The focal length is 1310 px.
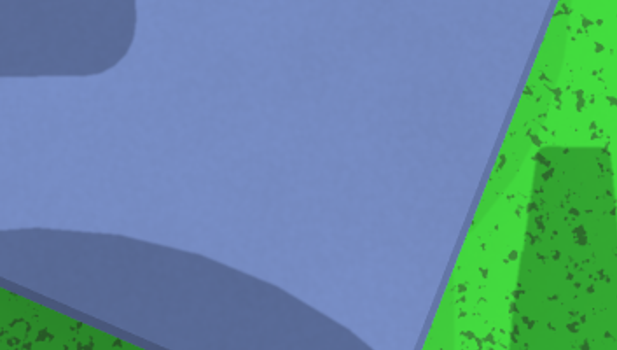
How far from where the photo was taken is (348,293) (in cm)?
12.3

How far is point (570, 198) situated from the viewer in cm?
17.9

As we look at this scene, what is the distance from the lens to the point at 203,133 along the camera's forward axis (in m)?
0.122

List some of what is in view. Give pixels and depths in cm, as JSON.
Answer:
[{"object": "block", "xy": [231, 102], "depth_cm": 12.3}]

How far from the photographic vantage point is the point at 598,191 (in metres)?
0.180

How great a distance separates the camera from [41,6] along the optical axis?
121 mm

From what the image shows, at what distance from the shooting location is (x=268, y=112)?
123 millimetres

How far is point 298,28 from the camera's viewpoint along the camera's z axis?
124 millimetres
